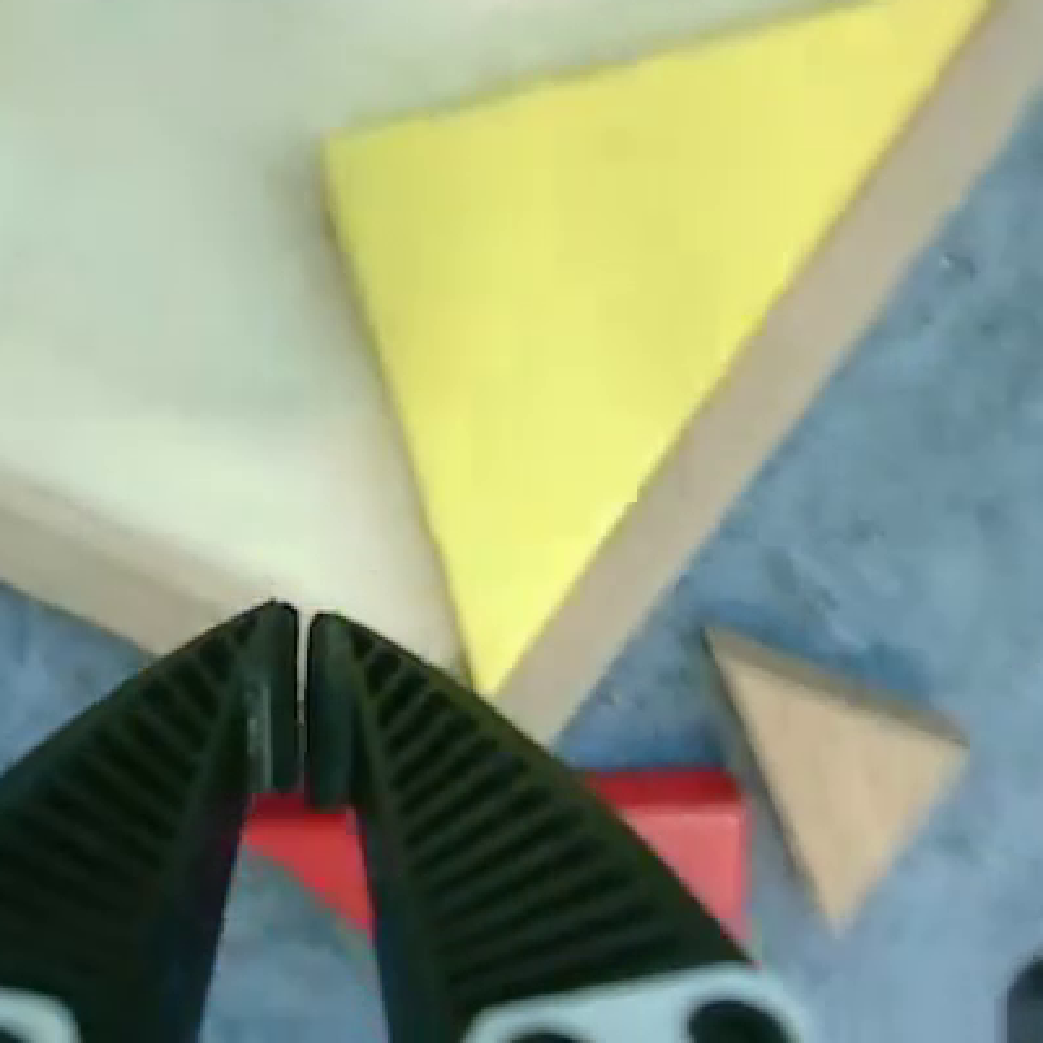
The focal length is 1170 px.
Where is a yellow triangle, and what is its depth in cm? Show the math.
Position in the image: (568, 248)
Edge pixels: (446, 115), (747, 332)
Size in the image = √((747 - 446)² + (332 - 115)²) = 371 px
Physical size ≈ 3.9 cm
Distance from the camera = focal length · physical size / size in the image = 1170 · 3.9 / 371 = 12.3 cm
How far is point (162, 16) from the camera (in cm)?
12.1
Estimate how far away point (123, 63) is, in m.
0.12
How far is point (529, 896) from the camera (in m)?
0.08
